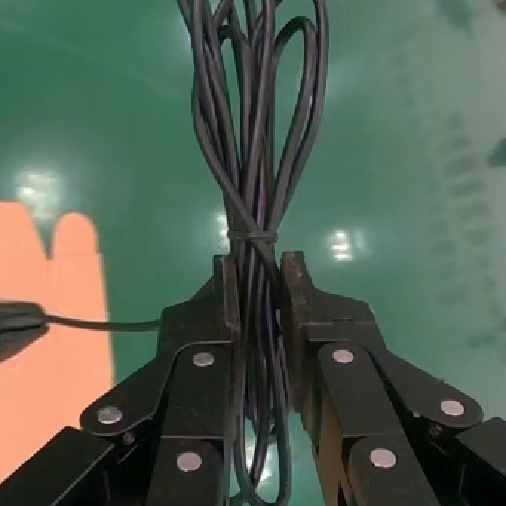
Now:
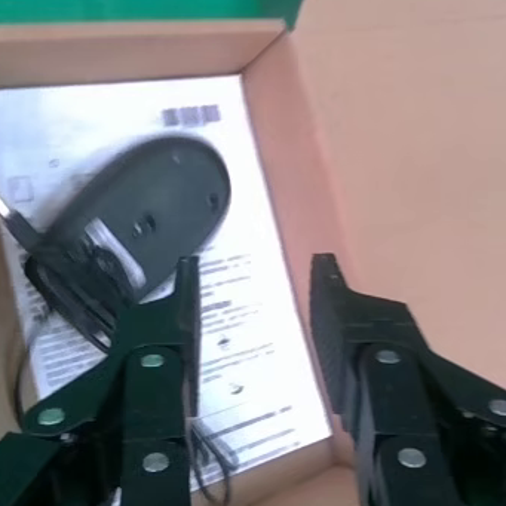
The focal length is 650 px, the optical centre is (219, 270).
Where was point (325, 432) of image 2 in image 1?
out of view
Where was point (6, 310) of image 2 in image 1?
out of view
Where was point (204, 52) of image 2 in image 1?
out of view
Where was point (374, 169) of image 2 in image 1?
out of view
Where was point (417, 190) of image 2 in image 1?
out of view
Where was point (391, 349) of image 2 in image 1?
on the gripper
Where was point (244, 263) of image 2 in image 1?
out of view
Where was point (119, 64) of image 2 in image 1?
out of view
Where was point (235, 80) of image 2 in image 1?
out of view
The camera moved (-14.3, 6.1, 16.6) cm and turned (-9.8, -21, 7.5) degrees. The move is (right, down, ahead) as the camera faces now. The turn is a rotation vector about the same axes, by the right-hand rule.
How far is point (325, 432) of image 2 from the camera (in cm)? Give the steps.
Same point in image 1: out of view, so can't triangulate
Estimated depth ≈ 36.9 cm
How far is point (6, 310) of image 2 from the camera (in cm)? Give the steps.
Same point in image 1: out of view, so can't triangulate
Estimated depth ≈ 29.8 cm
